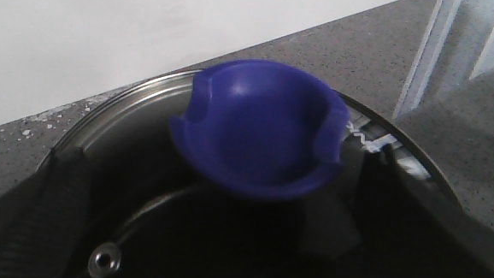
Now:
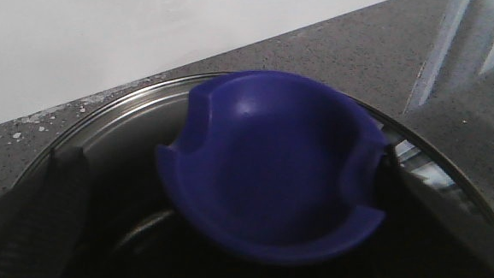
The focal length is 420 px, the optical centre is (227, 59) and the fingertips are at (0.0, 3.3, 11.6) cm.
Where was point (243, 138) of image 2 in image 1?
[237, 113]
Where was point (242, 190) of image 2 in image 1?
[234, 151]
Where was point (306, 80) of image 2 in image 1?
[289, 68]
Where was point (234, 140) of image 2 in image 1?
[229, 115]
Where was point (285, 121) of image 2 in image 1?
[270, 101]
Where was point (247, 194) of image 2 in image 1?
[238, 154]
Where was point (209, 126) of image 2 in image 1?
[210, 103]
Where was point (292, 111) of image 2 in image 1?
[276, 93]
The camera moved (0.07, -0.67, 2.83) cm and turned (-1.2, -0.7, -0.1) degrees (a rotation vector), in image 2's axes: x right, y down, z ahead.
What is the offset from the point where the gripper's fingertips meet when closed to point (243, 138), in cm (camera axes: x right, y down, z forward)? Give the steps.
In image 1: (237, 113)
Lens distortion: small
With the camera's turn undone = (237, 113) rotated by (1.2, 0.7, 0.1) degrees = (242, 104)
Disparity in y = 104 - 138 = -34 px
Pixels from centre = 104 - 59 = 45 px
Depth = (focal length × move down - pixels from centre × move ahead) / disparity = (420 × (-0.67) - 45 × 2.83) / (-34) = (-281.4 - 127.35) / (-34) = -408.75 / (-34) = 12.0 cm
Right of the camera = (x - centre x) × depth / focal length = (243 - 227) × 12.0 / 420 = 0.5 cm
Down from the camera = (y - centre y) × depth / focal length = (138 - 59) × 12.0 / 420 = 2.3 cm
From the fingertips = (right, down, depth) - fingertips = (0.5, 2.3, 12.0) - (0.0, 3.3, 11.6) = (0.5, -1.0, 0.4) cm
Would the fingertips close on that exact spot? maybe
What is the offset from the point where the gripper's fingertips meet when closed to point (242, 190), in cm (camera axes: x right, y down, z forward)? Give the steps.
In image 1: (234, 151)
Lens distortion: small
With the camera's turn undone = (234, 151) rotated by (1.2, 0.7, 0.1) degrees = (239, 142)
Disparity in y = 142 - 190 = -48 px
Pixels from centre = 142 - 59 = 83 px
Depth = (focal length × move down - pixels from centre × move ahead) / disparity = (420 × (-0.67) - 83 × 2.83) / (-48) = (-281.4 - 234.89) / (-48) = -516.29 / (-48) = 10.8 cm
Right of the camera = (x - centre x) × depth / focal length = (242 - 227) × 10.8 / 420 = 0.4 cm
Down from the camera = (y - centre y) × depth / focal length = (190 - 59) × 10.8 / 420 = 3.4 cm
From the fingertips = (right, down, depth) - fingertips = (0.4, 3.4, 10.8) - (0.0, 3.3, 11.6) = (0.4, 0.1, -0.8) cm
Would the fingertips close on that exact spot? yes
